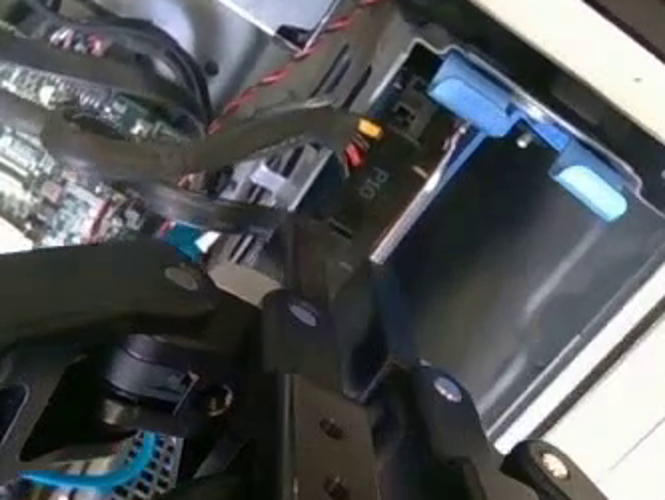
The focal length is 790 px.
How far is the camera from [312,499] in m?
0.080

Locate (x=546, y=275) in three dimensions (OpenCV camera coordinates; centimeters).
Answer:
(5.7, 0.7, 21.2)

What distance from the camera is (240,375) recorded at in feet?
0.361

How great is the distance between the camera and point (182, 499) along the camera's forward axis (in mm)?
83

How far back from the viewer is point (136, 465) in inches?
9.77

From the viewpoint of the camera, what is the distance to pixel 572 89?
0.514 ft

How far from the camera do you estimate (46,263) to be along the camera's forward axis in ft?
0.325

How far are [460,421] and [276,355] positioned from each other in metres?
0.031

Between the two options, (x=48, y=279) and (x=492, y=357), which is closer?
(x=48, y=279)

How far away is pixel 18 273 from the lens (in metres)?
0.095

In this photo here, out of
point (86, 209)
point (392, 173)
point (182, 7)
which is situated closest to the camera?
point (392, 173)

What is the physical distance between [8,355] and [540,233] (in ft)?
0.565

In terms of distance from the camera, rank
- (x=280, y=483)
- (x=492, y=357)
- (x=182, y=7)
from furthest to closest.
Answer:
(x=182, y=7) → (x=492, y=357) → (x=280, y=483)

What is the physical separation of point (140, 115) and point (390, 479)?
22.3cm

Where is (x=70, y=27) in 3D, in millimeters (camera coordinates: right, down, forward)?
(-93, -79, 282)

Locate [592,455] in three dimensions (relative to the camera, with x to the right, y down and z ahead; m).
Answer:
(0.124, 0.098, 0.377)

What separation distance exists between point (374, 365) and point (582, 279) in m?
0.085

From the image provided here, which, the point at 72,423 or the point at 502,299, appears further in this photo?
the point at 502,299

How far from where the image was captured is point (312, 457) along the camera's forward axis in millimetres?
86

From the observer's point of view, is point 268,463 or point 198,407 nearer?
point 268,463

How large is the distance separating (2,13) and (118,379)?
0.769ft

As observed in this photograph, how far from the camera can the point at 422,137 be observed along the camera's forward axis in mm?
173
